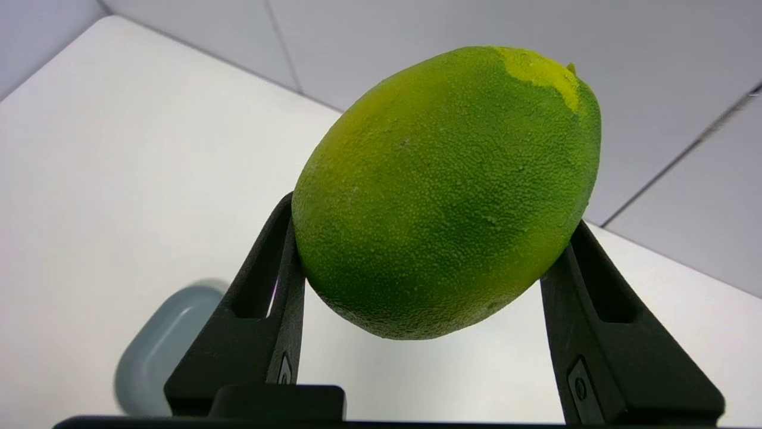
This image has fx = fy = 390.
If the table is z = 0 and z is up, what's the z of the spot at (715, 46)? 23.4 cm.
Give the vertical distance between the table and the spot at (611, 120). 15.4 cm.
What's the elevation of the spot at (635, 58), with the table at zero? 21.2 cm.
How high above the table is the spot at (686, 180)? 12.1 cm.
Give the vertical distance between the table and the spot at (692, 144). 15.8 cm.
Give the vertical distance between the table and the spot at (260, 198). 0.0 cm.
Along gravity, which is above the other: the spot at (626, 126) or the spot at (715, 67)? The spot at (715, 67).
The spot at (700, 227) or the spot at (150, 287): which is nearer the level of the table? The spot at (150, 287).
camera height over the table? 40.0 cm.
